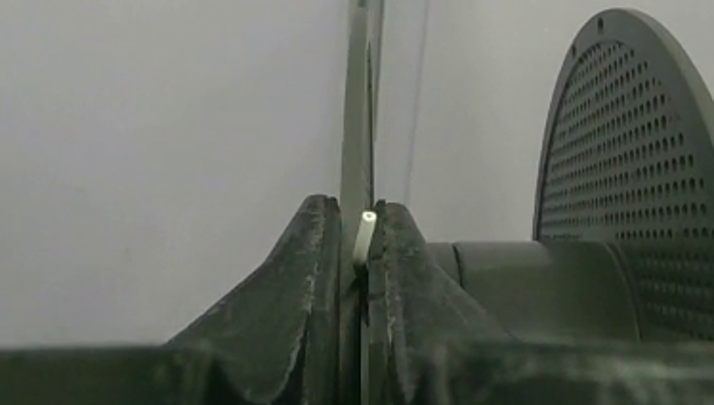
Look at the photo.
What distance separates the perforated spool disc at pixel (x=653, y=188) from pixel (x=2, y=121)? Use cm. Use a full sentence. The real-world distance between the perforated spool disc at pixel (x=653, y=188) and pixel (x=2, y=121) is approximately 33.7 cm.
I want to know how far pixel (x=453, y=148) is from pixel (x=625, y=226). Use cm. Use a full sentence. A string stretched from pixel (x=453, y=148) to pixel (x=625, y=226) would measure 68.6 cm.
How far apart are pixel (x=483, y=2) and pixel (x=44, y=333) in real space, point to point? Use cm. Use a full sentence. The actual distance between pixel (x=483, y=2) and pixel (x=44, y=333) is close to 49.5 cm.
Which is nearest the camera out of the perforated spool disc at pixel (x=653, y=188) and pixel (x=564, y=398)? Use a full sentence. Between pixel (x=564, y=398) and the perforated spool disc at pixel (x=653, y=188), the nearer to the camera turns out to be pixel (x=564, y=398).
